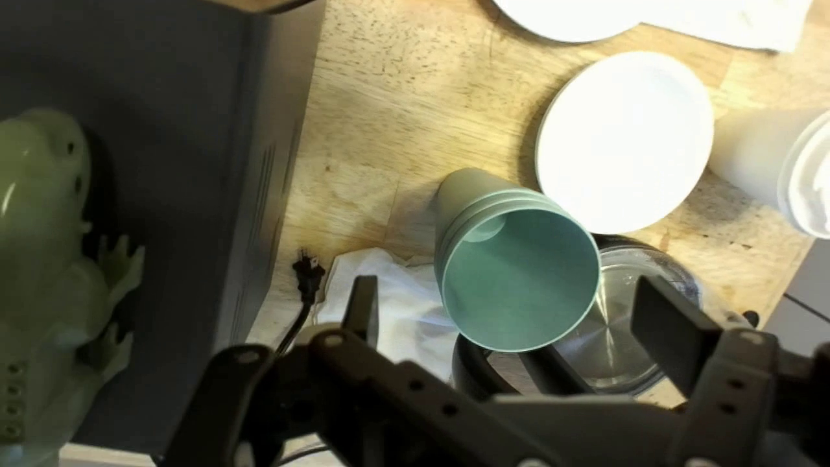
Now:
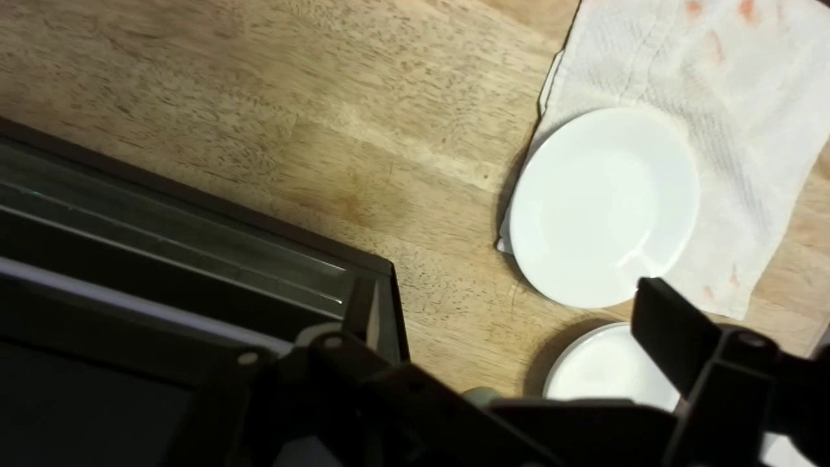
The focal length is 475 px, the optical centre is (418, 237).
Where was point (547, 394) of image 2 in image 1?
[541, 159]
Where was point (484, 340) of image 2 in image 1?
[462, 107]
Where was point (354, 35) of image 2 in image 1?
out of view
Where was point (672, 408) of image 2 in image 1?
[702, 174]
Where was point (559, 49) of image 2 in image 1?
out of view
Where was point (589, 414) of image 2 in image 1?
on the gripper
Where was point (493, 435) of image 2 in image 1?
on the gripper
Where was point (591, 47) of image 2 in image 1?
out of view
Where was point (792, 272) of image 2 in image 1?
out of view
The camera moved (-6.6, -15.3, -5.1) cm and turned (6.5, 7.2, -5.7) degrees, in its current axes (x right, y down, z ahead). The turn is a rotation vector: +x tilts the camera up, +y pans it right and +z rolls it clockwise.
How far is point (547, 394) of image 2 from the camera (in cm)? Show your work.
Same point in image 1: (541, 159)
Lens distortion: small
Without the rotation = (541, 159) rotated by (-6.5, -7.2, 5.7) degrees = (482, 224)
Parallax in y = 224 - 394 = -170 px
Pixels from centre = 224 - 237 = -13 px
Depth = (focal length * move down - pixels from centre * move ahead) / parallax = (475 * (-15.3) - (-13) * (-5.1)) / (-170) = (-7267.5 - 66.3) / (-170) = -7333.8 / (-170) = 43.1 cm
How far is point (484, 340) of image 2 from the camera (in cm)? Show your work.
Same point in image 1: (462, 107)
Lens distortion: small
Without the rotation = (462, 107) rotated by (-6.5, -7.2, 5.7) degrees = (412, 166)
Parallax in y = 166 - 340 = -174 px
Pixels from centre = 166 - 237 = -71 px
Depth = (focal length * move down - pixels from centre * move ahead) / parallax = (475 * (-15.3) - (-71) * (-5.1)) / (-174) = (-7267.5 - 362.1) / (-174) = -7629.6 / (-174) = 43.8 cm
